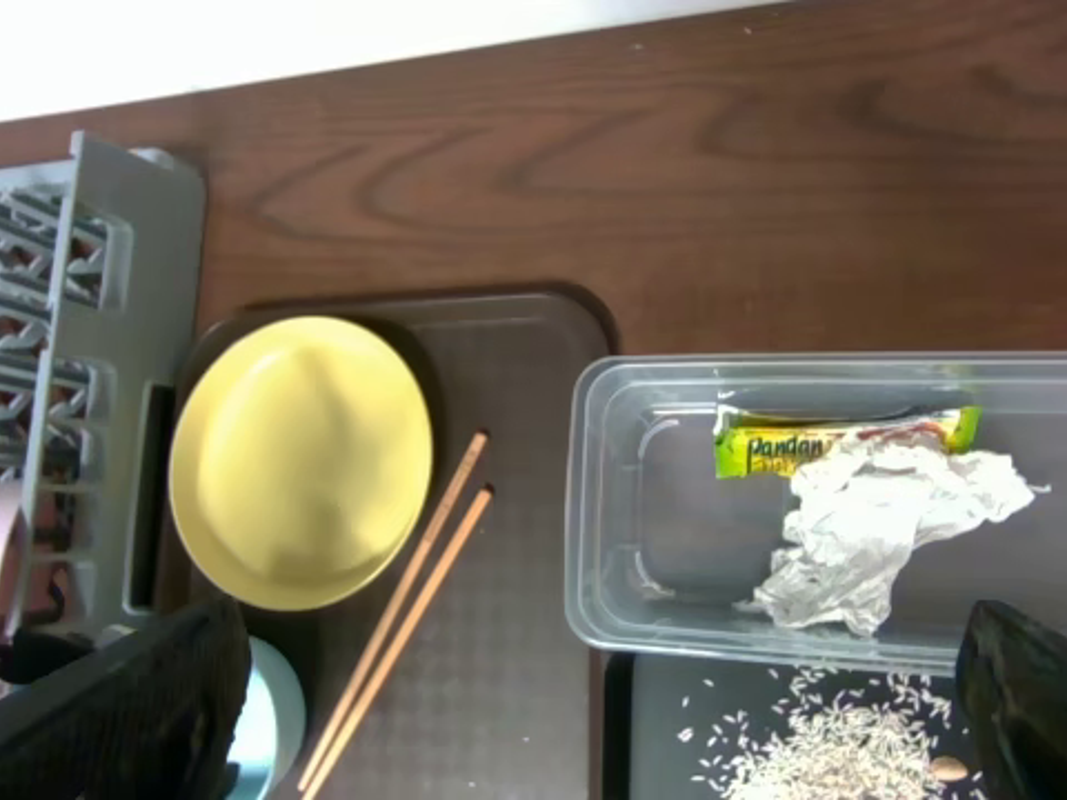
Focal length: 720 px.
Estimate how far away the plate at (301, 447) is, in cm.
46.4
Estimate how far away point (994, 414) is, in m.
0.384
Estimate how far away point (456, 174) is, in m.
0.496
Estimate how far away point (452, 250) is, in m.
0.485
